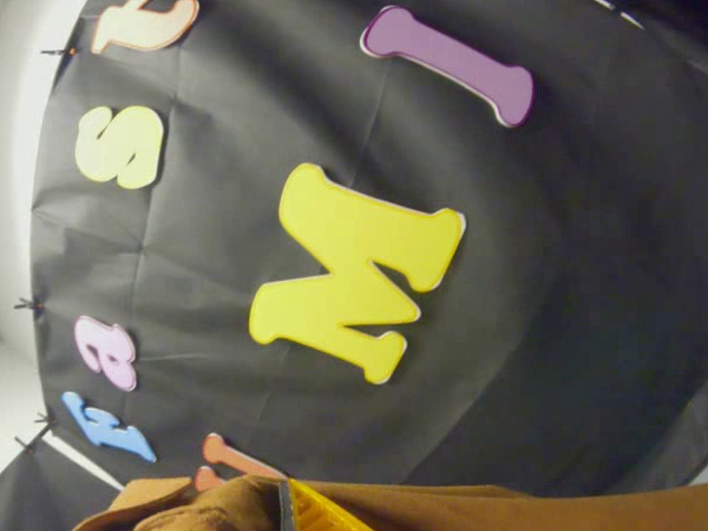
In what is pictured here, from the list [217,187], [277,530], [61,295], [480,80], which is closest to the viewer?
[277,530]

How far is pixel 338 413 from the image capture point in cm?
64.1

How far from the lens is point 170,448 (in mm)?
718

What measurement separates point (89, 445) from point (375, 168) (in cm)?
108.6

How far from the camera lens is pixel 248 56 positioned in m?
0.570

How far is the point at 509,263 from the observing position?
0.563 meters

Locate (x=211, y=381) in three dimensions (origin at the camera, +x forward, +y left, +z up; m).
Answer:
(0.679, 0.278, -0.260)

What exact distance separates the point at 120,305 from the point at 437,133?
725 millimetres

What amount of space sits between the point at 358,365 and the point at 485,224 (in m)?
0.334

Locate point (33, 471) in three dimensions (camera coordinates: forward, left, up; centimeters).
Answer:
(71.0, 100.9, -72.7)

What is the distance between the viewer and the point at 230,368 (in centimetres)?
66.5

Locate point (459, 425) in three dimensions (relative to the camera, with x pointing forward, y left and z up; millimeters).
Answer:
(614, -207, -311)

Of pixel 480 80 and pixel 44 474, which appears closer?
pixel 480 80

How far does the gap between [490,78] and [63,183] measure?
3.045 ft

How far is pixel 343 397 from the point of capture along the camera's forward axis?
0.635m

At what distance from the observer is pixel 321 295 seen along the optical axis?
24.10 inches

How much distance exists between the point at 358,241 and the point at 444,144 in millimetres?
223

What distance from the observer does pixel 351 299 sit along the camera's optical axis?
606 millimetres

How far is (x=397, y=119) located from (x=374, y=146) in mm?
64

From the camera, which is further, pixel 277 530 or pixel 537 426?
pixel 537 426

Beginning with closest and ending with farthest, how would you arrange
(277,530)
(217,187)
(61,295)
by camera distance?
(277,530) < (217,187) < (61,295)

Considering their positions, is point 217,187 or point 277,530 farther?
point 217,187

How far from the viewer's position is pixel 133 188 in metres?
0.661
